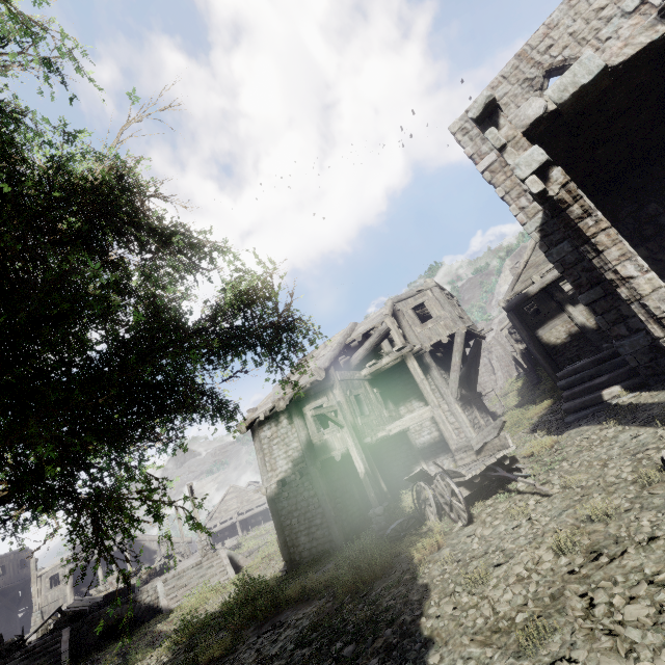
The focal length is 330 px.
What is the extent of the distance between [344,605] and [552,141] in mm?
10222

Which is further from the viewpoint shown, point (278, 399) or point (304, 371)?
point (278, 399)

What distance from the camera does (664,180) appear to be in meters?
8.77

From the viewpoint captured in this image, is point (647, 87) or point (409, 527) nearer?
point (647, 87)

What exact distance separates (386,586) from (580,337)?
19065 millimetres

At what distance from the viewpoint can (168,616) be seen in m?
17.4

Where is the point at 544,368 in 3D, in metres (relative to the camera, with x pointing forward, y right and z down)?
(18.34, 11.72, 1.98)

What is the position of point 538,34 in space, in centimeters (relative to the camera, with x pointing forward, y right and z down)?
(1065, 661, -953)

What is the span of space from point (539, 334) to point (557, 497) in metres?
17.0

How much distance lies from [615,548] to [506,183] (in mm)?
11076

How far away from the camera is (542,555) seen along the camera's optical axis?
471cm

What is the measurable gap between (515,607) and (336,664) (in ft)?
9.08

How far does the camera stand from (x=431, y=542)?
6.97 metres

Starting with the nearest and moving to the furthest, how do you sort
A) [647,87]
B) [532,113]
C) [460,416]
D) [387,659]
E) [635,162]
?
1. [387,659]
2. [532,113]
3. [647,87]
4. [635,162]
5. [460,416]

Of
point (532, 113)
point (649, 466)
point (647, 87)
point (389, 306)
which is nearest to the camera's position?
point (649, 466)

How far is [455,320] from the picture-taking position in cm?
1566

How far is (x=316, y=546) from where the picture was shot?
41.6ft

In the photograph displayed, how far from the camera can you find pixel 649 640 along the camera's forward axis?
2.81 metres

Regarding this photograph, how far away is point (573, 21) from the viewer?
10008 millimetres

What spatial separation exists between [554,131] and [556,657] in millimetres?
7945

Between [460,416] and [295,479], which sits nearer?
[295,479]

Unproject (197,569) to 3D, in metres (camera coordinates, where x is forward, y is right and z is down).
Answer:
(20.55, -8.32, 14.67)

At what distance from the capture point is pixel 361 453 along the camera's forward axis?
11.2 m
